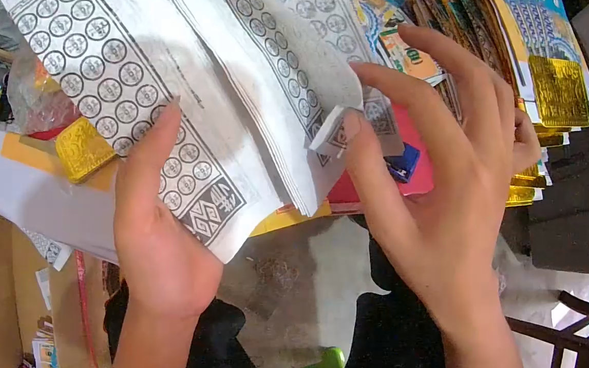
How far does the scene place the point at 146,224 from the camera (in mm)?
135

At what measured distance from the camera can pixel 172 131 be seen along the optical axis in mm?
138

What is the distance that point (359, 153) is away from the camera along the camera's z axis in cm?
15.9

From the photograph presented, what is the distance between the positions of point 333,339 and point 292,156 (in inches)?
26.63

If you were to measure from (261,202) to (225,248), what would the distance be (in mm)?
38

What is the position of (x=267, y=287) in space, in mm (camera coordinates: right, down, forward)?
(-60, 247, 726)

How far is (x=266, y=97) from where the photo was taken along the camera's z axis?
0.534ft

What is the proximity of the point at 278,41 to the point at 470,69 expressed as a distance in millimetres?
108

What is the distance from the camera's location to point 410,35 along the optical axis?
0.509 ft

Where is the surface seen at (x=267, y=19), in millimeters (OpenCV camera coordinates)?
(-13, -96, 167)

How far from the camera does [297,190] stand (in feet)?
0.619

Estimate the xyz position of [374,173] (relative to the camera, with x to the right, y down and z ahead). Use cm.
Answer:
(4.0, -0.6, 15.7)

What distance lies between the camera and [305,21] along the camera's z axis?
16.8 centimetres

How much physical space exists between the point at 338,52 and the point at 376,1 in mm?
195

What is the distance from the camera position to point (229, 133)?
0.170 m

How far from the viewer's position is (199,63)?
0.144m
